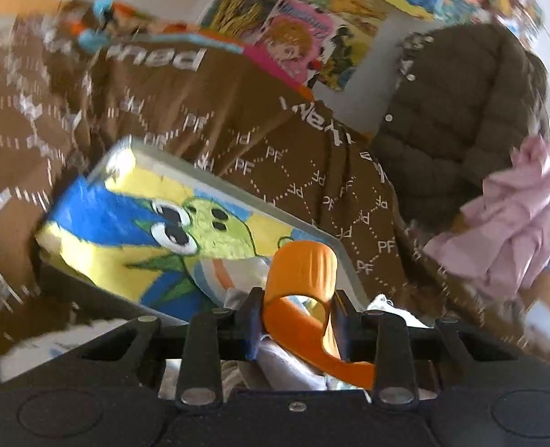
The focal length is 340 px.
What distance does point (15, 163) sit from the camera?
21.7 centimetres

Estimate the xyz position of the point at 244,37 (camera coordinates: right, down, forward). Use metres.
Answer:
(-0.104, -0.572, 0.930)

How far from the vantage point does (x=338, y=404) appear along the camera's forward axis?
0.058 meters

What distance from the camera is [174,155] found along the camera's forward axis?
1.483 feet

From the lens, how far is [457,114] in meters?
0.756

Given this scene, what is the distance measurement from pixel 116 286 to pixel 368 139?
40.68 inches

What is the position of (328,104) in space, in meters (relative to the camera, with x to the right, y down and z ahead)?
(0.180, -0.409, 1.103)

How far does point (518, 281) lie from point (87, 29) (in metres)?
1.042

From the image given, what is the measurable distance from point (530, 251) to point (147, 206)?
0.658 metres

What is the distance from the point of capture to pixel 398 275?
0.540 m

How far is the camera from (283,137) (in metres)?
0.604

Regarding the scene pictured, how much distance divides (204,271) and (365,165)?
49.7cm

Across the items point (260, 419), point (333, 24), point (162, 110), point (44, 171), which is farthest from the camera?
point (333, 24)

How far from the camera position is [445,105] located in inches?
30.48

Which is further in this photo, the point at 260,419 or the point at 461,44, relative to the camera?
the point at 461,44

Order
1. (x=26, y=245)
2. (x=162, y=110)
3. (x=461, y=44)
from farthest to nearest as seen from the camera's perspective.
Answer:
(x=461, y=44) > (x=162, y=110) > (x=26, y=245)

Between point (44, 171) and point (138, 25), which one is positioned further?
point (138, 25)

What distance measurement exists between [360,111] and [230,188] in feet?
2.793

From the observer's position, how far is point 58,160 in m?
0.285

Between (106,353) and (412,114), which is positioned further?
(412,114)

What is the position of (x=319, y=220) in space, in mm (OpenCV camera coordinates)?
(74, -5, 564)

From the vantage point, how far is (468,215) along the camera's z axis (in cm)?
67.1

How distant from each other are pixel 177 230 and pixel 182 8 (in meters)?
0.816
